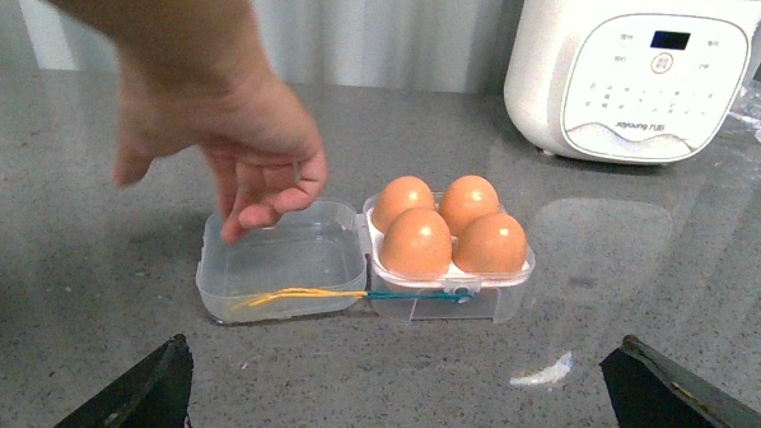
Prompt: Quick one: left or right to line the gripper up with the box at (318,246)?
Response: left

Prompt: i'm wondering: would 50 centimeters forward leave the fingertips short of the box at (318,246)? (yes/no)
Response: no

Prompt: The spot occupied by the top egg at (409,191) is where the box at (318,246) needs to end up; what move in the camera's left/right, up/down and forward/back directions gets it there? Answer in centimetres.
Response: right by 6.2, up by 3.6, back by 4.6

